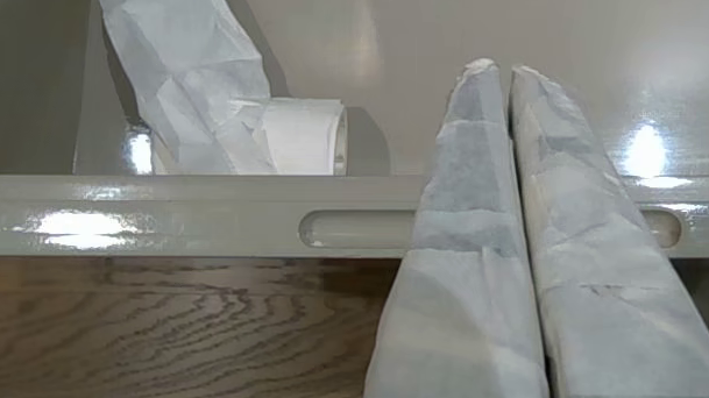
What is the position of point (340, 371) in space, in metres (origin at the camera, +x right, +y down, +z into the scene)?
(-0.012, 0.187, 0.859)

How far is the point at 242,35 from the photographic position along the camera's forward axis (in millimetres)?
455

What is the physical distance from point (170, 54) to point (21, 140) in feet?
0.306

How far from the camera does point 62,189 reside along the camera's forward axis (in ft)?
1.043

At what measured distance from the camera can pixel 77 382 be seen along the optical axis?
892 mm

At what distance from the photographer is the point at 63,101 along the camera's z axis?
47.4cm

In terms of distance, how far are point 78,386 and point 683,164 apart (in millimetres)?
707

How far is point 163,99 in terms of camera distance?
406 mm

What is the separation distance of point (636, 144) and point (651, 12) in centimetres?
8.6

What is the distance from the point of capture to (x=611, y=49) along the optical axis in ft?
1.484

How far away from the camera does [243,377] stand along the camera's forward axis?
0.871m

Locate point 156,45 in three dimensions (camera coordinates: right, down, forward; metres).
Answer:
(-0.109, -0.086, 0.434)

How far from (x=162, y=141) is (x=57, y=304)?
1.886 ft

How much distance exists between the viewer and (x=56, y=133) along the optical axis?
0.471 metres

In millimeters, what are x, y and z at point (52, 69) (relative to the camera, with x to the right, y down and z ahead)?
(-174, -77, 461)

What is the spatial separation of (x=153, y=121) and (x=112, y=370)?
56.2 cm

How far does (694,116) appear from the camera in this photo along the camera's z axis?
442mm
